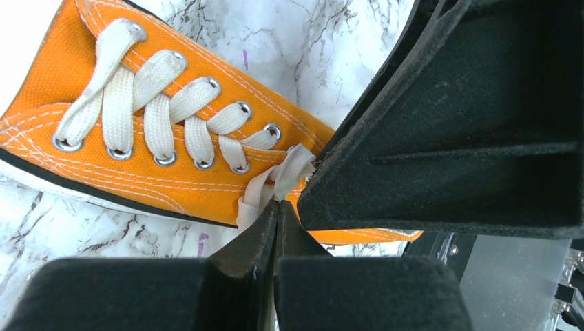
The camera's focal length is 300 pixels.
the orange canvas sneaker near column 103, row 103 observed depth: 4 inches
